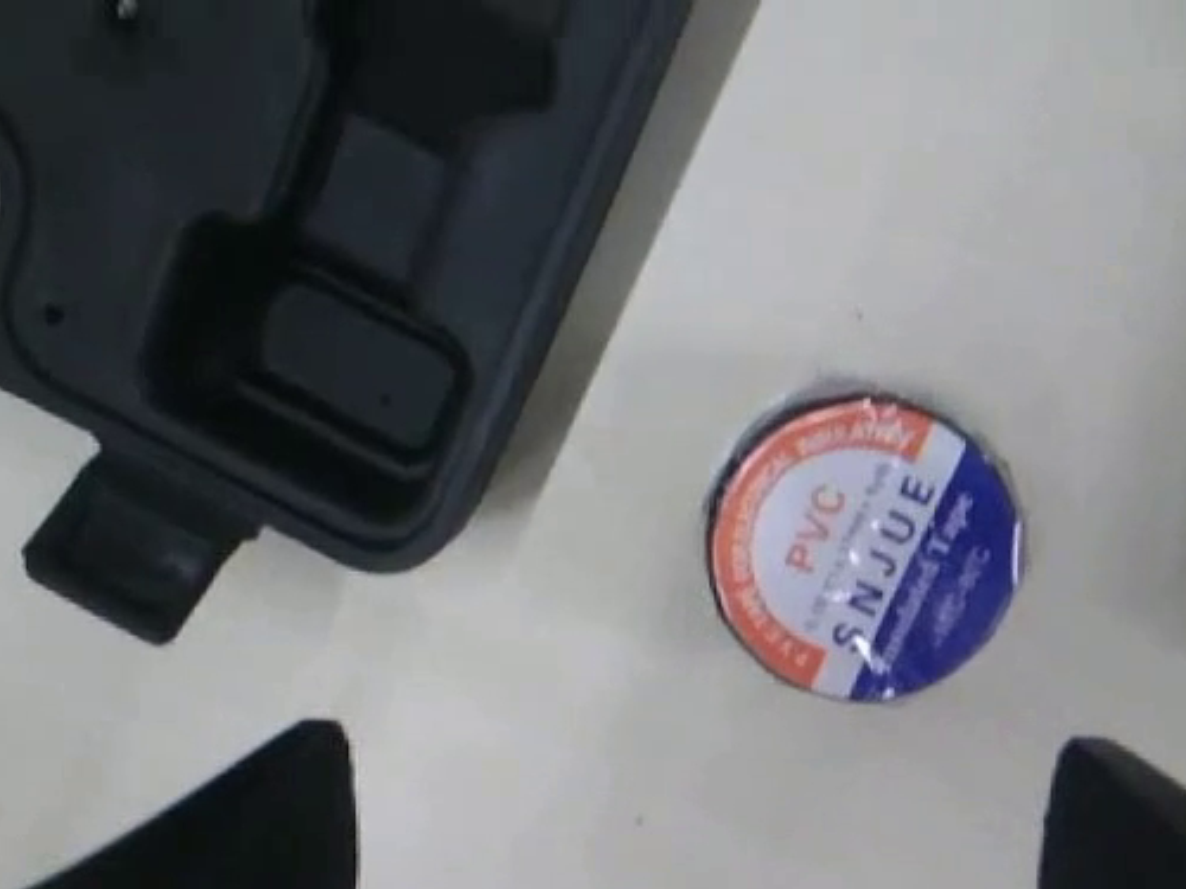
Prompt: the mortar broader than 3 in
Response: Not in frame

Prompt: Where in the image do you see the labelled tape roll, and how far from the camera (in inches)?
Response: 866,548, 8 in

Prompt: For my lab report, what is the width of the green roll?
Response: No green roll in this image

